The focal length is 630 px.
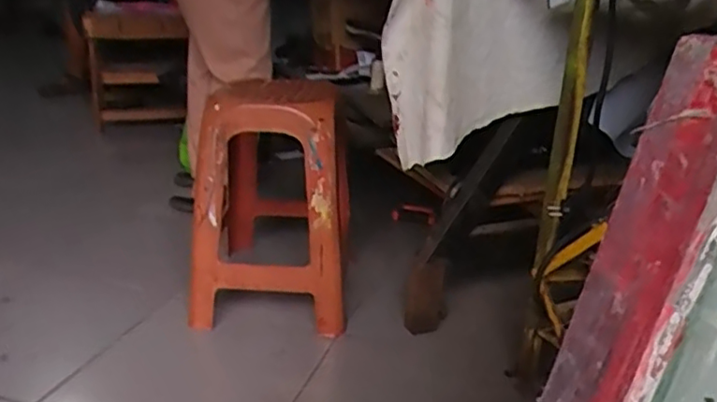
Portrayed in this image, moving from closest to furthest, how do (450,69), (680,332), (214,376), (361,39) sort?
(680,332), (450,69), (214,376), (361,39)

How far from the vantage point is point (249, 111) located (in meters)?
1.127

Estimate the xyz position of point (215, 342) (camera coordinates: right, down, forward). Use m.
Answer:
(-0.291, 0.289, 1.284)

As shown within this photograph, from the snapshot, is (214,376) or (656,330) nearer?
(656,330)

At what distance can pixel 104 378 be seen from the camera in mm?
1190

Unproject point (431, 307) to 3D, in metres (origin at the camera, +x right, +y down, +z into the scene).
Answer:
(0.147, 0.215, 1.278)

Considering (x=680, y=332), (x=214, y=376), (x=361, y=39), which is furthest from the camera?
(x=361, y=39)

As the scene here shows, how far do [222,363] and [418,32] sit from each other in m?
0.744

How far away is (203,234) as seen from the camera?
1196 mm

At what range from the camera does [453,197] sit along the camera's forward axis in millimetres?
1263

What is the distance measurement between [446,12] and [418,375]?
719 mm

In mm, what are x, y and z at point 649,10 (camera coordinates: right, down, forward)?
(536, -351, 1162)

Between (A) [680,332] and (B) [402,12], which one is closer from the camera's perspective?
(A) [680,332]

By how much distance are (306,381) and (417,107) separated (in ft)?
1.722

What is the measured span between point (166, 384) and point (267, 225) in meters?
0.511

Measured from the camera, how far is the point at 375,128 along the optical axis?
1.623m

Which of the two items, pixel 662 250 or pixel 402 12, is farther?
pixel 402 12

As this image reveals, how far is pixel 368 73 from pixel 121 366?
4.013 ft

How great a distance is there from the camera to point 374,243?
1.753 metres

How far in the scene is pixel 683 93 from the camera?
265 millimetres

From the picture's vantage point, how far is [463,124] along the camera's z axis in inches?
43.55

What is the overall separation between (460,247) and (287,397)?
457 millimetres

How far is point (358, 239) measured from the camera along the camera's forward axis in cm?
178.6
